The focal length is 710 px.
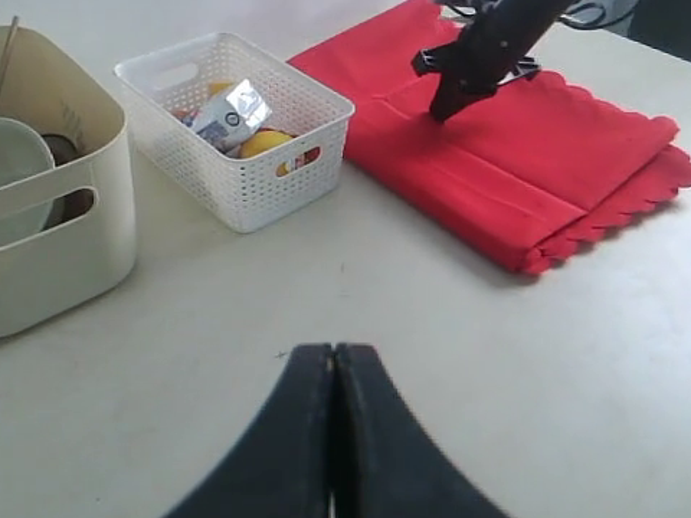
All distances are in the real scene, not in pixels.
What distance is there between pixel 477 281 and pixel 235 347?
215 millimetres

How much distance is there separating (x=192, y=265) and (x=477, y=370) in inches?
10.07

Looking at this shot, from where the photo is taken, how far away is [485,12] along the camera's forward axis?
0.69m

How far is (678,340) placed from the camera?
578 millimetres

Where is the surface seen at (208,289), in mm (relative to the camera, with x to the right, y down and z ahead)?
(-116, 26, 597)

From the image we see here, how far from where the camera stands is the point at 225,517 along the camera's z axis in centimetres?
7.0

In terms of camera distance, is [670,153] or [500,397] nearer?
[500,397]

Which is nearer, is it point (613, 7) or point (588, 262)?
point (588, 262)

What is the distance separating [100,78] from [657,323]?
595 mm

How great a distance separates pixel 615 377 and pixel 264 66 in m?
0.45

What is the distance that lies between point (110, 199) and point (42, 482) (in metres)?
0.20

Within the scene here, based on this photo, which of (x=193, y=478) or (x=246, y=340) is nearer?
(x=193, y=478)

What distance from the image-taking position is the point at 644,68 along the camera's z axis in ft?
3.01

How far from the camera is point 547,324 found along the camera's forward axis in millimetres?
586

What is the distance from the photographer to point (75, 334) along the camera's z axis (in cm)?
55.5

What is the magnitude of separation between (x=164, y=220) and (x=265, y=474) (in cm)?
60.3

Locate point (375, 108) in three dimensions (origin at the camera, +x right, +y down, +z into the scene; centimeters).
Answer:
(3.4, -17.3, 80.3)

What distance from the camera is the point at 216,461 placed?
19.02 inches

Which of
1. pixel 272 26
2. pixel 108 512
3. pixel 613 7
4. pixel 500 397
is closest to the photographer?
pixel 108 512

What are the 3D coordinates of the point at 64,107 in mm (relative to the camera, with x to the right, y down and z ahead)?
(-256, -138, 635)

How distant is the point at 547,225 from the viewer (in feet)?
2.14

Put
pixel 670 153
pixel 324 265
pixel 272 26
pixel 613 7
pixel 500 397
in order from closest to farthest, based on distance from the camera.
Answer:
pixel 500 397, pixel 324 265, pixel 670 153, pixel 272 26, pixel 613 7

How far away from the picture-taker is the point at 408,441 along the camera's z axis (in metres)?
0.09
